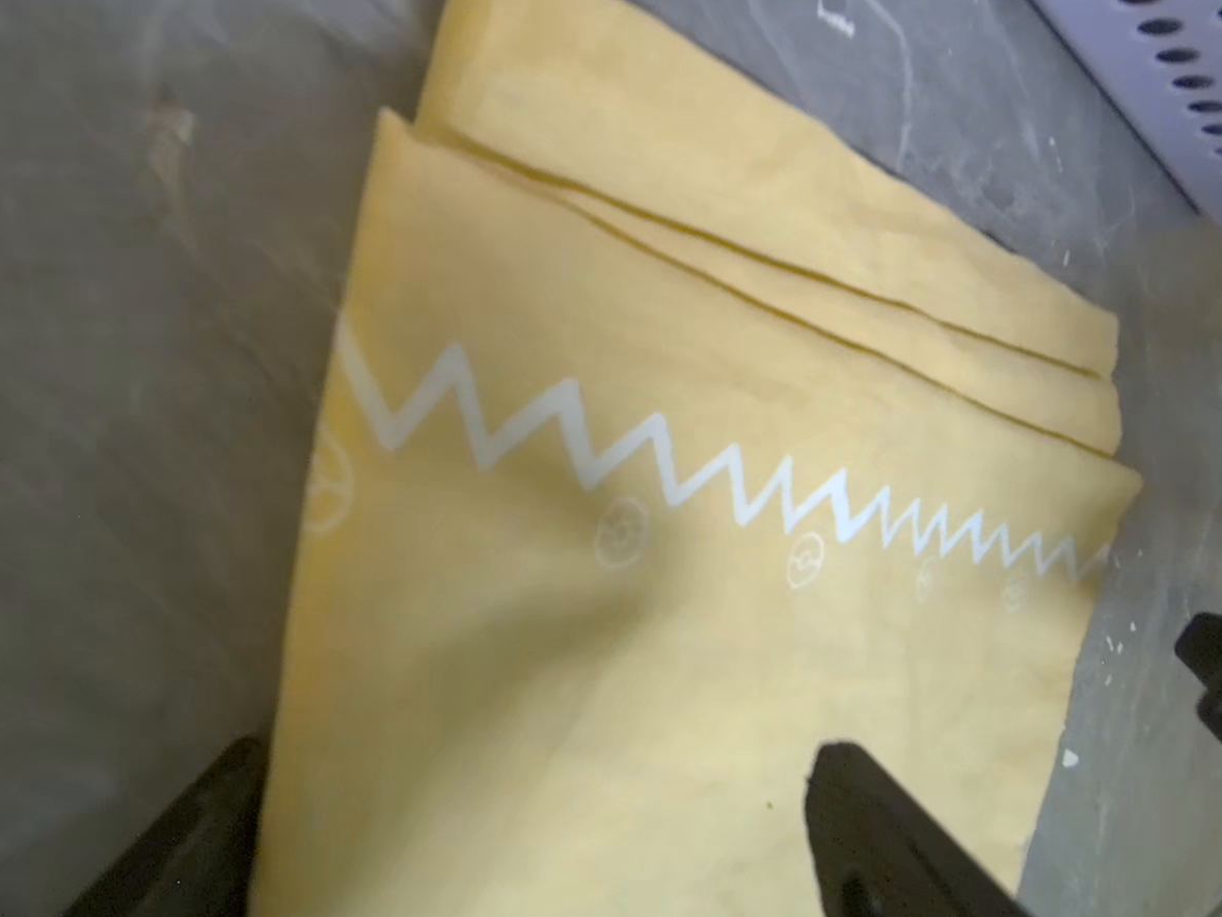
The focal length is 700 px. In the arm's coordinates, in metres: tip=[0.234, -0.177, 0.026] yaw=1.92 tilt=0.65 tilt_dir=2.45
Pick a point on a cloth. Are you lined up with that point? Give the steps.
Cloth: at (705, 520)
Where the gripper would land if lowered straight down: (504, 749)
Offset right in the picture ≈ 0.041 m
Offset up in the picture ≈ 0.025 m
Picture right, in the arm's axes = (cos(yaw), sin(yaw)) = (cos(1.92), sin(1.92)) = (-0.342, 0.940)
Picture up, in the arm's axes = (-sin(yaw), cos(yaw)) = (-0.940, -0.342)
Move = offset right * picture right + offset up * picture up = 0.041 * (-0.342, 0.940) + 0.025 * (-0.940, -0.342) = (-0.038, 0.030) m
New position = tip + move = (0.234, -0.177) + (-0.038, 0.030) = (0.196, -0.147) m
Length of the move = sqrt((-0.038)^2 + 0.030^2) = 0.048 m
Lined up (within 0.02 m)? 0.048 >= 0.02, so no
